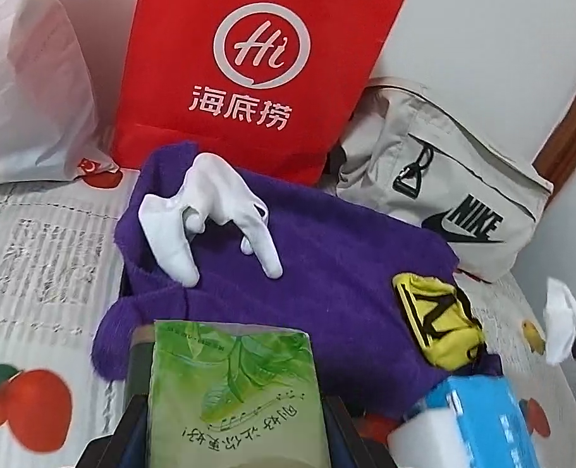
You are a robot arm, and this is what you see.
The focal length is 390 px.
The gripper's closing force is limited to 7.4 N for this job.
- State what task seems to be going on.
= Picking up or placing a green pack
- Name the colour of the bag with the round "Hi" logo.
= Red
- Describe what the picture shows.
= A green plastic-wrapped pack is at the gripper in front of a purple cloth with a white glove on it, with a red bag, a white Nike bag and other items around it on a patterned tablecloth.
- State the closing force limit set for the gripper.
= The gripper's closing force limit is 7.4 N.
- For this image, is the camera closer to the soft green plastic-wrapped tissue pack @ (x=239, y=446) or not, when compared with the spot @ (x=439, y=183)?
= Yes
